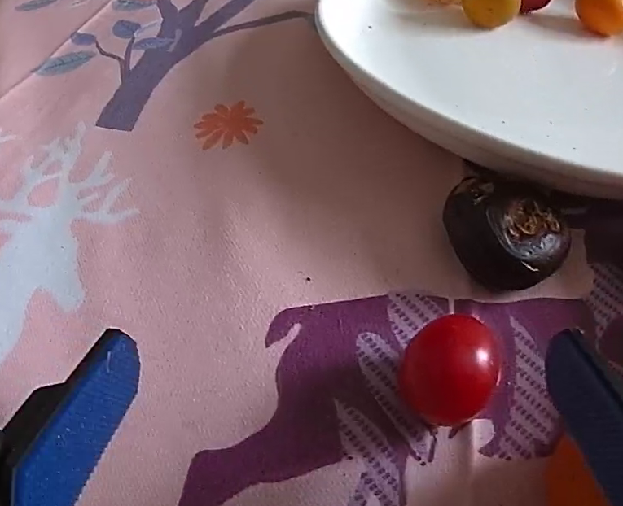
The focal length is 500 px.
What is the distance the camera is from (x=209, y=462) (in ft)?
0.441

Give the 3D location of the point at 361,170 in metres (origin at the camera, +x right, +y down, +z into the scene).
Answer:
(0.021, -0.034, 0.205)

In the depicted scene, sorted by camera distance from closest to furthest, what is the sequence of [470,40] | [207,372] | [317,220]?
[207,372] < [317,220] < [470,40]

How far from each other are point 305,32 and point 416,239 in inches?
6.53

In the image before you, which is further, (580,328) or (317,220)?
(317,220)

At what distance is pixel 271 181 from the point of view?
204mm

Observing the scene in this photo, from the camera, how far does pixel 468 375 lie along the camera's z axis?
124 millimetres

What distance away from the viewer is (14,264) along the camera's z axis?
7.02 inches

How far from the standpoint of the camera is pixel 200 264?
18.0 centimetres

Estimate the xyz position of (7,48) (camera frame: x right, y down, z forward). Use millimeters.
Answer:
(-224, -140, 293)

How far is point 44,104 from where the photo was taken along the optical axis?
0.248 m

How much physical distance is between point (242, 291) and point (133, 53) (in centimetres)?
19.3

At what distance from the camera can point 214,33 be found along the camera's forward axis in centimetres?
28.8

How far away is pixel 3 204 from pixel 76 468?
16.2 cm

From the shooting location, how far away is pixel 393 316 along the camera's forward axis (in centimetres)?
16.3

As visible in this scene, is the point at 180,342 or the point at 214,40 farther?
the point at 214,40

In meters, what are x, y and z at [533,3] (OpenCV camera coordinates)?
(0.146, -0.162, 0.277)

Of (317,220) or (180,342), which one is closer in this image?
(180,342)

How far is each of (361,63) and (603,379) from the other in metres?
0.148

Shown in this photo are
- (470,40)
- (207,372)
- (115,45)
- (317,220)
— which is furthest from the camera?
(115,45)

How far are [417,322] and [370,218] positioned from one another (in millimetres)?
47

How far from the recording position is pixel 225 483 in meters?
0.130

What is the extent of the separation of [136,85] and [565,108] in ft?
0.750
